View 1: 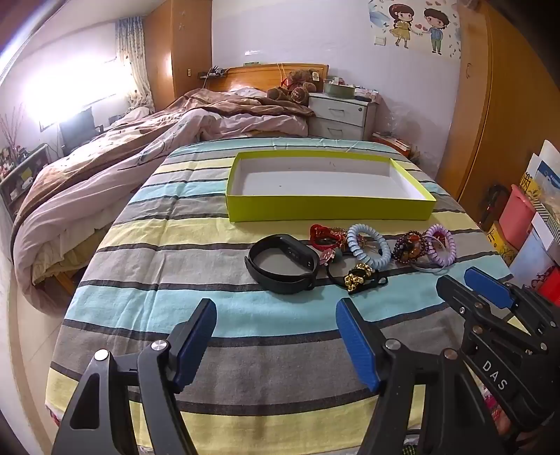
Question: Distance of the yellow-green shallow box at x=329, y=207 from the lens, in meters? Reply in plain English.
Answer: The photo places the yellow-green shallow box at x=329, y=207 at a depth of 0.23 m.

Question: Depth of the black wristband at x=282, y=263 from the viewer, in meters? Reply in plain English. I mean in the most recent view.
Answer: The black wristband at x=282, y=263 is at a depth of 0.20 m.

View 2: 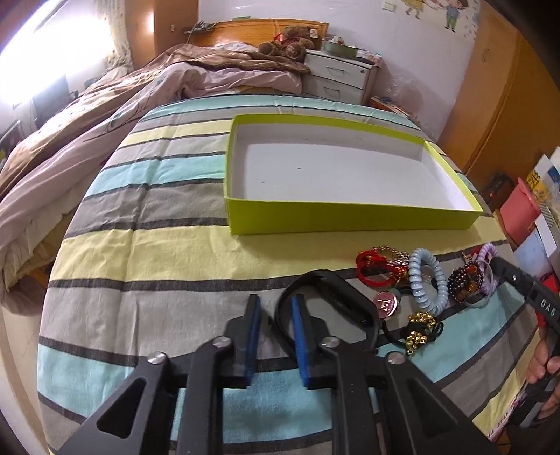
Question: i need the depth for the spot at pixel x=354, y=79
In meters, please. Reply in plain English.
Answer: The spot at pixel x=354, y=79 has a depth from the camera of 0.89 m.

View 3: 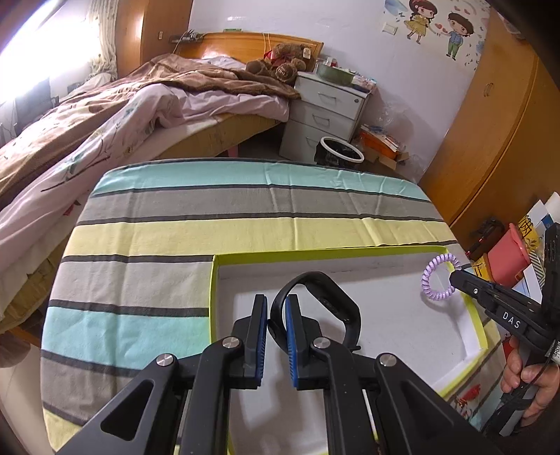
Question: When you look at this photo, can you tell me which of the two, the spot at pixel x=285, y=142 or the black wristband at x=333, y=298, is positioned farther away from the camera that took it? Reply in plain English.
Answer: From the camera's viewpoint, the farther of the spot at pixel x=285, y=142 and the black wristband at x=333, y=298 is the spot at pixel x=285, y=142.

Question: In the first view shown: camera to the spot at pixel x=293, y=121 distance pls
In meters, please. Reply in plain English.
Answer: The range from the camera to the spot at pixel x=293, y=121 is 1.13 m.

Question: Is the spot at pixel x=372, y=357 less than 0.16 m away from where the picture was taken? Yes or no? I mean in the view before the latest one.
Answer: yes

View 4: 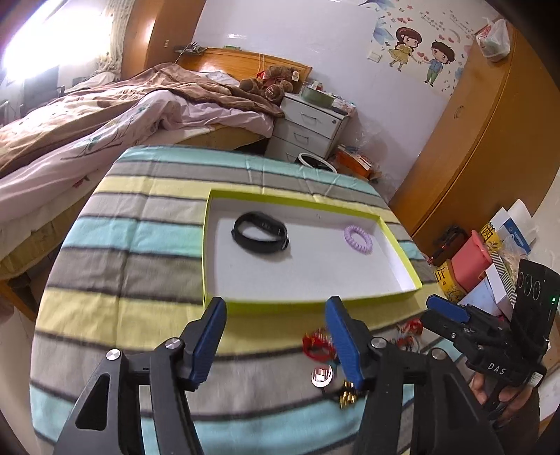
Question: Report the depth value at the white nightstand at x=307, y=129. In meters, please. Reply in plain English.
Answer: The camera is separated from the white nightstand at x=307, y=129 by 1.18 m.

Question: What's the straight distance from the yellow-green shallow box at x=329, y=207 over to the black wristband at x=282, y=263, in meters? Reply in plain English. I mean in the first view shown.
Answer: The direct distance between the yellow-green shallow box at x=329, y=207 and the black wristband at x=282, y=263 works out to 0.09 m.

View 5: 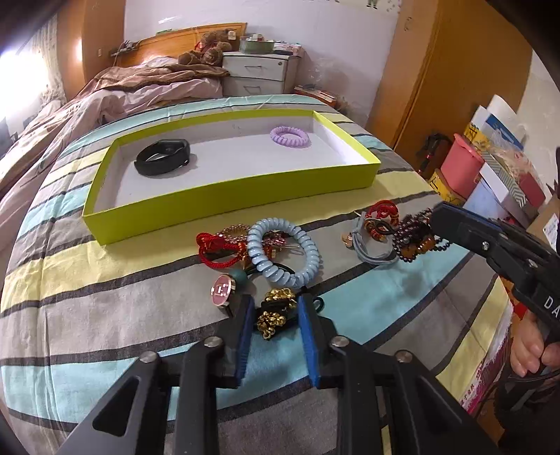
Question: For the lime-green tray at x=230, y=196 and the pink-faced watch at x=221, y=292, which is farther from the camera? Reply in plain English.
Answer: Checking the lime-green tray at x=230, y=196 against the pink-faced watch at x=221, y=292, the farther from the camera turns out to be the lime-green tray.

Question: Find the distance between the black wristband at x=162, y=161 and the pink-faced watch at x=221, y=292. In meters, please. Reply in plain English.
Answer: As the crow flies, the black wristband at x=162, y=161 to the pink-faced watch at x=221, y=292 is 0.15 m.

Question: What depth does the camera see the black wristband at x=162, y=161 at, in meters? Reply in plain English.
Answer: The photo places the black wristband at x=162, y=161 at a depth of 0.18 m.

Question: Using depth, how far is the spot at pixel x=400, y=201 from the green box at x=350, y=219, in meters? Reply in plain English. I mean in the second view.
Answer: A string stretched from the spot at pixel x=400, y=201 to the green box at x=350, y=219 would measure 0.09 m.

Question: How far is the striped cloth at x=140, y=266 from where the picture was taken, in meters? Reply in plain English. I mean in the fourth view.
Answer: The striped cloth at x=140, y=266 has a depth from the camera of 0.18 m.

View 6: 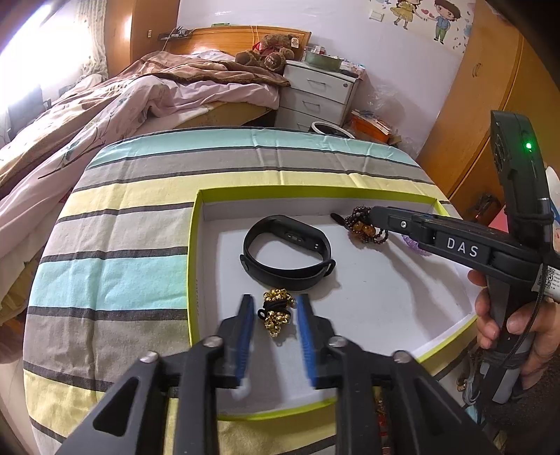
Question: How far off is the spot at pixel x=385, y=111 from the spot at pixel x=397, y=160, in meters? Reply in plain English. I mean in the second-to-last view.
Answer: Taking depth into account, the spot at pixel x=397, y=160 and the spot at pixel x=385, y=111 are 1.01 m apart.

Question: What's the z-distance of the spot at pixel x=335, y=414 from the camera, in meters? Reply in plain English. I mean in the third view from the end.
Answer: Measured from the camera, the spot at pixel x=335, y=414 is 0.14 m away.

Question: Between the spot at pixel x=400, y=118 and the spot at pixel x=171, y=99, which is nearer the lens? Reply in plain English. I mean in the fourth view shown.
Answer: Out of the spot at pixel x=171, y=99 and the spot at pixel x=400, y=118, closest to the camera is the spot at pixel x=171, y=99.

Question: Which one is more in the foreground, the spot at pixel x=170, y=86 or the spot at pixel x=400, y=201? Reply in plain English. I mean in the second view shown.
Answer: Of the spot at pixel x=170, y=86 and the spot at pixel x=400, y=201, the camera is closer to the spot at pixel x=400, y=201.

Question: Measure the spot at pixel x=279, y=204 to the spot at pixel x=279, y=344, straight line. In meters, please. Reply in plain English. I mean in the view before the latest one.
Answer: The Euclidean distance from the spot at pixel x=279, y=204 to the spot at pixel x=279, y=344 measures 0.12 m.

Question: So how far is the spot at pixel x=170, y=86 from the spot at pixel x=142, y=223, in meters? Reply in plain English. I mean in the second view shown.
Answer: The distance from the spot at pixel x=170, y=86 to the spot at pixel x=142, y=223 is 0.63 m.

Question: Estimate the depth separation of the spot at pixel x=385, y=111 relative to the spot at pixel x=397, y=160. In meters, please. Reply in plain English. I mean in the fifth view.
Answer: How much farther the spot at pixel x=385, y=111 is than the spot at pixel x=397, y=160 from the camera: 0.66 m.

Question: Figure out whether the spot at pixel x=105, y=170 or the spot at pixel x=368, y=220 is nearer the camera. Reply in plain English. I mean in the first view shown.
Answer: The spot at pixel x=368, y=220 and the spot at pixel x=105, y=170 differ in depth, and the closer of them is the spot at pixel x=368, y=220.

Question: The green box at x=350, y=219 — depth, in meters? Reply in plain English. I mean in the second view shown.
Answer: From the lens, the green box at x=350, y=219 is about 0.15 m away.

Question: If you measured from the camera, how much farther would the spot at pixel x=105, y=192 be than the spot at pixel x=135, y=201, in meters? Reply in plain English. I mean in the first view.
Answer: From the viewpoint, the spot at pixel x=105, y=192 is farther than the spot at pixel x=135, y=201 by approximately 0.19 m.

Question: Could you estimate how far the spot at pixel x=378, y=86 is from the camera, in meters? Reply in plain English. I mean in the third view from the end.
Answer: The camera is separated from the spot at pixel x=378, y=86 by 1.17 m.

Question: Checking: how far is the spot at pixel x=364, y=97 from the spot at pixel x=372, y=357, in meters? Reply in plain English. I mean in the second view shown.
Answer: The actual distance between the spot at pixel x=364, y=97 and the spot at pixel x=372, y=357 is close to 1.42 m.

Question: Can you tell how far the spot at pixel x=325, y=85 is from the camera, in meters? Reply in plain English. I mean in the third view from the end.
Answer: The camera is separated from the spot at pixel x=325, y=85 by 1.33 m.

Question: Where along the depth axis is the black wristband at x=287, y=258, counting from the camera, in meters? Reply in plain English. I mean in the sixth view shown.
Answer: The depth of the black wristband at x=287, y=258 is 0.16 m.

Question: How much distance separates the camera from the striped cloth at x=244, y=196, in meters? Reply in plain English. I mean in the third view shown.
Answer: Measured from the camera, the striped cloth at x=244, y=196 is 0.25 m away.

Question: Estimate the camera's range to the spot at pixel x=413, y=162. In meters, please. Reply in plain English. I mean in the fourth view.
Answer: Measured from the camera, the spot at pixel x=413, y=162 is 1.38 m away.

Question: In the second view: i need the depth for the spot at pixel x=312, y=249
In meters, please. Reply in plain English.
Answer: The spot at pixel x=312, y=249 lies at roughly 0.15 m from the camera.

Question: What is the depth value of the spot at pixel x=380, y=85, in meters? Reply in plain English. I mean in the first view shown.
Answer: The camera sees the spot at pixel x=380, y=85 at a depth of 1.18 m.

